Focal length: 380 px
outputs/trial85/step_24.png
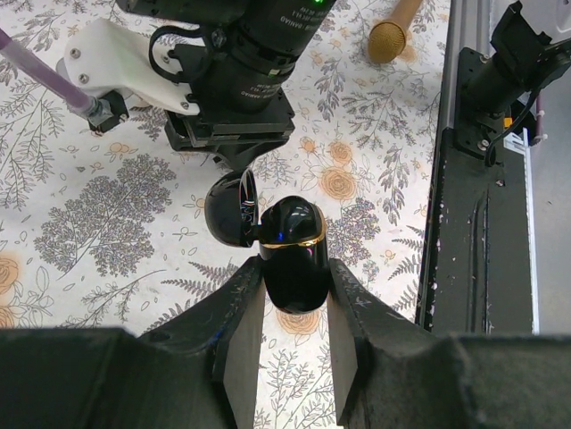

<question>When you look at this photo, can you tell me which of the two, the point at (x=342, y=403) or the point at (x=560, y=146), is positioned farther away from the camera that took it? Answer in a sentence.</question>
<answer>It's the point at (x=560, y=146).</answer>
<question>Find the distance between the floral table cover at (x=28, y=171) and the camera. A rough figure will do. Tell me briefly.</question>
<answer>About 34 centimeters from the camera.</answer>
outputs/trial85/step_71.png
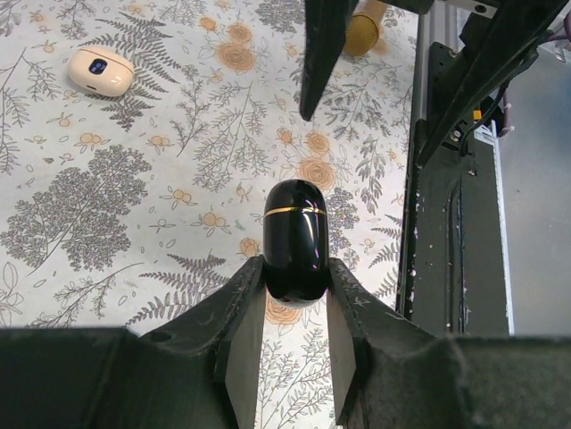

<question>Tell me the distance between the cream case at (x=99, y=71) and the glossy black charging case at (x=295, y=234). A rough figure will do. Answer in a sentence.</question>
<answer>My estimate is 33 centimeters.</answer>
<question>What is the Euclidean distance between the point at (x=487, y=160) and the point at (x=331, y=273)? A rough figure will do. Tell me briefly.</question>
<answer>Around 47 centimeters, point to point.</answer>
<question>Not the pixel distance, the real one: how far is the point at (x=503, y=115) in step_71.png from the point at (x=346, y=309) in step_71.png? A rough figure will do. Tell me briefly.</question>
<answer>Around 59 centimeters.</answer>
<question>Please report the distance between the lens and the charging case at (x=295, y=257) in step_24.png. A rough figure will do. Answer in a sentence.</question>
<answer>That's 12 centimeters.</answer>
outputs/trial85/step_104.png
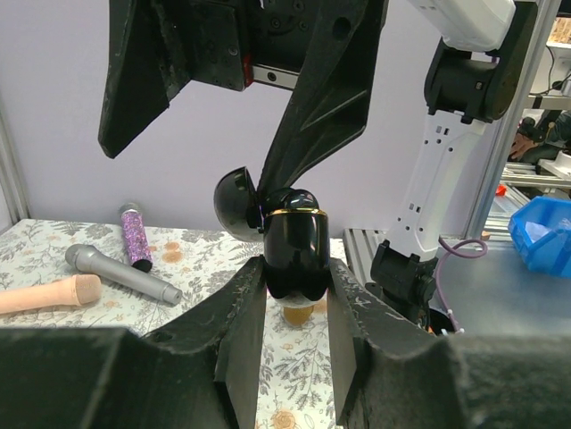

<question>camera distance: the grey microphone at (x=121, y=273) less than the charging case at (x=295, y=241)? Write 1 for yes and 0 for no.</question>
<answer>0</answer>
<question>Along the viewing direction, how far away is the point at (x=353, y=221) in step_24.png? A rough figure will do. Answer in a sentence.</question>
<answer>The camera is 40 centimeters from the point at (x=353, y=221) in step_24.png.</answer>
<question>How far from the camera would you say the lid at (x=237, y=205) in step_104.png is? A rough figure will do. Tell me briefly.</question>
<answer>Roughly 13 centimeters.</answer>
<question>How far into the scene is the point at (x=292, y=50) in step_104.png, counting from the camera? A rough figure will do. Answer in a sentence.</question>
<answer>The depth is 22 centimeters.</answer>
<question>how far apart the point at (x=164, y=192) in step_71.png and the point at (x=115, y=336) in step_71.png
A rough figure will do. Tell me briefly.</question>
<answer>Around 33 centimeters.</answer>
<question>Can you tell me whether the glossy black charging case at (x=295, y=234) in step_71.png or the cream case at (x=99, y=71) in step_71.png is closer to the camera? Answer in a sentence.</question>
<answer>The glossy black charging case sits closer.</answer>
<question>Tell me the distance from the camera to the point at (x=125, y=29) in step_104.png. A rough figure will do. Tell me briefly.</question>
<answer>Depth: 19 centimeters.</answer>
